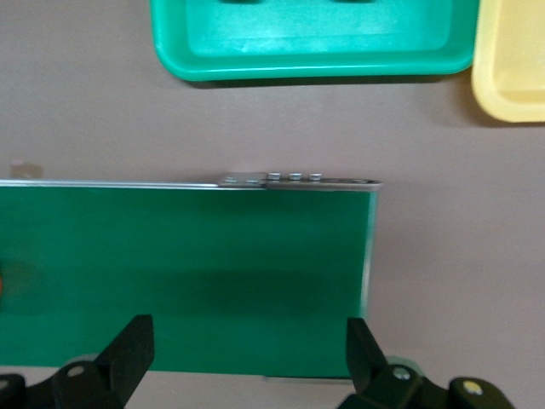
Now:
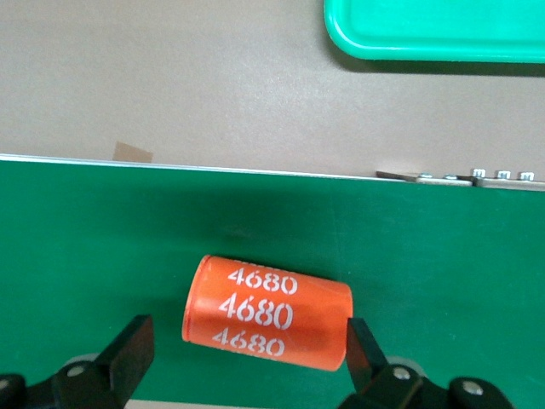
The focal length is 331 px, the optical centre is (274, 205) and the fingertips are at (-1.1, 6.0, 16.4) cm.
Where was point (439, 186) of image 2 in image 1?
[234, 189]
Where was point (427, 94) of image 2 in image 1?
[264, 103]
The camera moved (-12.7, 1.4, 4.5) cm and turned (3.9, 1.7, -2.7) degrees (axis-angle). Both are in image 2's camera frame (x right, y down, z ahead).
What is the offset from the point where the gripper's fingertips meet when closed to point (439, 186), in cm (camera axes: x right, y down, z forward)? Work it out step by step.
In image 1: (234, 189)
Lens distortion: small
Corrected for the turn = (234, 189) rotated by (-3.9, -1.7, 2.7) degrees = (224, 209)
Parallax in x = 224 - 439 = -215 px
Pixels from centre = 224 - 274 = -50 px
Depth = (focal length × move right - pixels from centre × move ahead) / parallax = (331 × (-12.7) - (-50) × 4.5) / (-215) = (-4203.7 - (-225)) / (-215) = -3978.7 / (-215) = 18.5 cm
Right of the camera = (x - centre x) × depth / focal length = (439 - 274) × 18.5 / 331 = 9.2 cm
Down from the camera = (y - centre y) × depth / focal length = (186 - 205) × 18.5 / 331 = -1.1 cm
Offset = (right, down, depth) - fingertips = (9.2, -1.1, 18.5) - (-1.1, 6.0, 16.4) = (10.3, -7.1, 2.1) cm
Would the fingertips close on that exact spot? no
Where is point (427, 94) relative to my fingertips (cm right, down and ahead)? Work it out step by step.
In image 1: (264, 103)
Lens distortion: small
Corrected for the turn = (264, 103) rotated by (-3.9, -1.7, 2.7) degrees = (259, 127)
Parallax in x = 259 - 427 = -168 px
Pixels from centre = 259 - 274 = -15 px
Depth = (focal length × move right - pixels from centre × move ahead) / parallax = (331 × (-12.7) - (-15) × 4.5) / (-168) = (-4203.7 - (-67.5)) / (-168) = -4136.2 / (-168) = 24.6 cm
Right of the camera ≈ 11.5 cm
Down from the camera ≈ -8.4 cm
Offset = (right, down, depth) - fingertips = (11.5, -8.4, 24.6) - (-1.1, 6.0, 16.4) = (12.6, -14.4, 8.2) cm
Would the fingertips close on that exact spot? no
